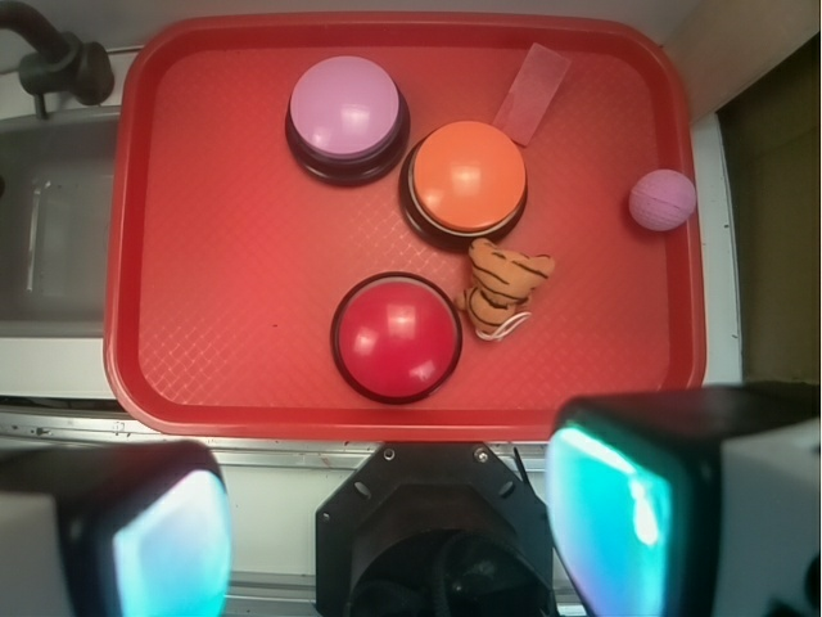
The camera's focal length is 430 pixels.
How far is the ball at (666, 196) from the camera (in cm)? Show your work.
Actual size ≈ 4.3 cm
Edges: (638, 225), (686, 177)
Size in the image = √((686 - 638)² + (225 - 177)²) = 68 px
Distance = focal length × actual size / size in the image = 430 × 4.3 / 68 = 27.2 cm
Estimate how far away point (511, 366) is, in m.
0.299
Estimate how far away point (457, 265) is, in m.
0.305
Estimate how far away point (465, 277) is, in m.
0.304
